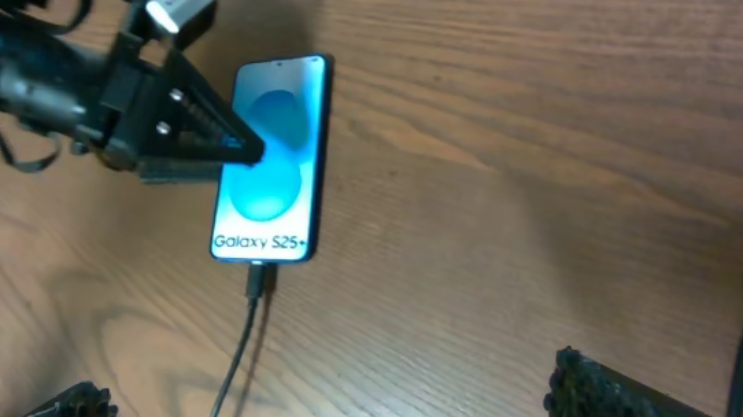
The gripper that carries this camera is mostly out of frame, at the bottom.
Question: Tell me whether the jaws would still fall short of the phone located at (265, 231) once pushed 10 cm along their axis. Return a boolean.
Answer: True

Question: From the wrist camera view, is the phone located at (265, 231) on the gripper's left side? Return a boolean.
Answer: True

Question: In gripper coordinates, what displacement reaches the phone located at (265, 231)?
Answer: 3.3 cm to the left, 4.9 cm down, 21.3 cm forward

